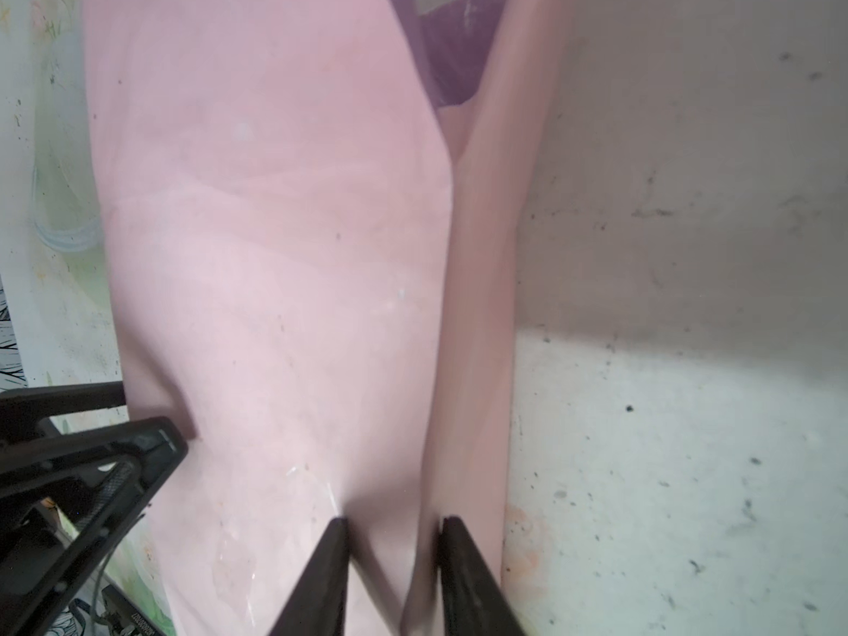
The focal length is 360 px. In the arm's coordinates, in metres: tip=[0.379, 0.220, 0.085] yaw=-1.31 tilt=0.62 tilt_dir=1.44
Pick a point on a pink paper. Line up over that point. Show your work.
Pink paper: at (312, 209)
Where the gripper would land: (391, 538)
Error right in the image: about -0.010 m
Error up in the image: about 0.075 m
Image right, in the arm's axes = (cos(yaw), sin(yaw)) = (cos(-1.31), sin(-1.31)) = (0.258, -0.966)
Image up, in the arm's axes = (-sin(yaw), cos(yaw)) = (0.966, 0.258)
Move = error right * image right + error up * image up = -0.010 * (0.258, -0.966) + 0.075 * (0.966, 0.258) = (0.070, 0.029) m
New position = tip + move = (0.379, 0.220) + (0.070, 0.029) = (0.449, 0.249) m
Length of the move = sqrt(0.070^2 + 0.029^2) = 0.076 m
Lined up to begin with (within 0.02 m)? 0.076 >= 0.02, so no
